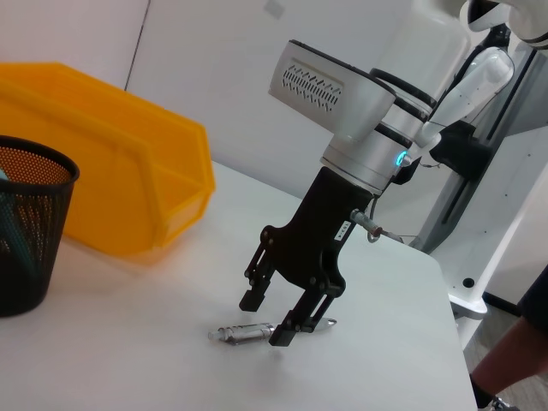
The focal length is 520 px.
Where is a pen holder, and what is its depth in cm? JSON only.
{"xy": [26, 231], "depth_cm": 35.3}
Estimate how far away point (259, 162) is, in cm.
91.2
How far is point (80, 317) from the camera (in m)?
0.400
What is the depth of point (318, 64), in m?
0.369
